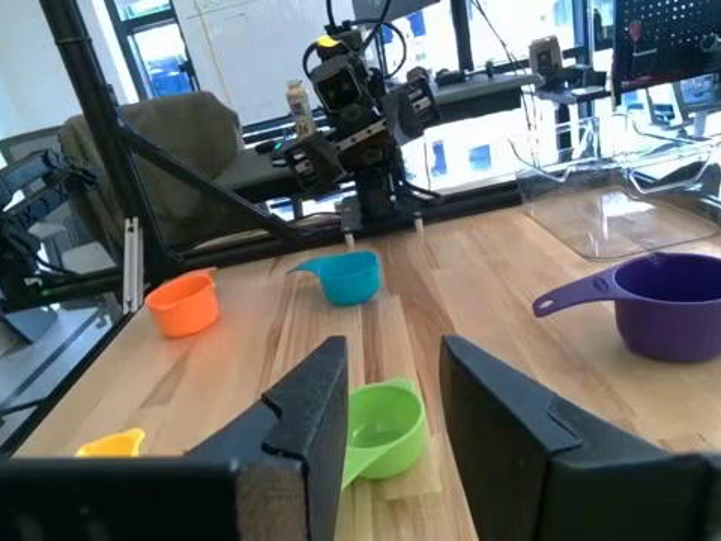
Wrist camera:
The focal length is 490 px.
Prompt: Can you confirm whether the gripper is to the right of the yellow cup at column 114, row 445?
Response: Yep

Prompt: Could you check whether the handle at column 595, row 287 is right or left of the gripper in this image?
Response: Right

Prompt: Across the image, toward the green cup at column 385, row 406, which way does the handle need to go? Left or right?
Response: Left

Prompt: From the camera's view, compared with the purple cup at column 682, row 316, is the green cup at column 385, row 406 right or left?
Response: Left

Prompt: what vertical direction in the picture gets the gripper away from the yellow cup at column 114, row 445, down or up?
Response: Up

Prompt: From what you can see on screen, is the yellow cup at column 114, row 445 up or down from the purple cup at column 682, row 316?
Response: Down

